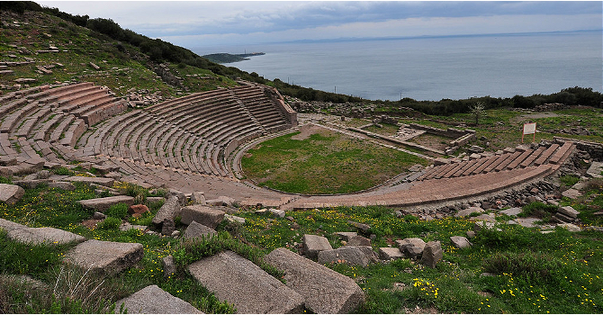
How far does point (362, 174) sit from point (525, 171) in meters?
8.01

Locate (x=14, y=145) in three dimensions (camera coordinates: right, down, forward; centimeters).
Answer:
(-1169, -50, 1229)

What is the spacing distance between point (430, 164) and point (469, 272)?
596 inches

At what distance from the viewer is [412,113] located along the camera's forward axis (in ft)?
112

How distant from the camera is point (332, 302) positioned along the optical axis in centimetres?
405

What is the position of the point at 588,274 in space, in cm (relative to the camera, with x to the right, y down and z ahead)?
(517, 210, 543)

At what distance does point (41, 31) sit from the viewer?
89.9 ft

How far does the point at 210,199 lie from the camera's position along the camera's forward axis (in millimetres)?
10781

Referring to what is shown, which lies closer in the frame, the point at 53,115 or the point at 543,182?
the point at 543,182

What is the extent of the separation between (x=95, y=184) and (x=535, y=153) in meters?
20.4

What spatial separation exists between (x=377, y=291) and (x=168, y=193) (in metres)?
7.18

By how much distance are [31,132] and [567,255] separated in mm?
19896

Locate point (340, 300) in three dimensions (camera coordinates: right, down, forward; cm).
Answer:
(53, 194, 409)

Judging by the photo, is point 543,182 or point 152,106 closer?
point 543,182

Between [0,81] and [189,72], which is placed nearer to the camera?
[0,81]

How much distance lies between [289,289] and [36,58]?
2873 centimetres

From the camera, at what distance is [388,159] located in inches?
800

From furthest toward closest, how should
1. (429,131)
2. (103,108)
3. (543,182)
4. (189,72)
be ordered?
1. (189,72)
2. (429,131)
3. (103,108)
4. (543,182)

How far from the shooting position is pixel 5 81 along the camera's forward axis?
59.2 feet

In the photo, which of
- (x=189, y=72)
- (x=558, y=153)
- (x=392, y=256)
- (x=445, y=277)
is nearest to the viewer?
(x=445, y=277)

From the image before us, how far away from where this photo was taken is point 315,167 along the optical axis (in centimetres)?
1920

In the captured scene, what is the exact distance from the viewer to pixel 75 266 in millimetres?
4359

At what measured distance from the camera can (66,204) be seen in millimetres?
7309
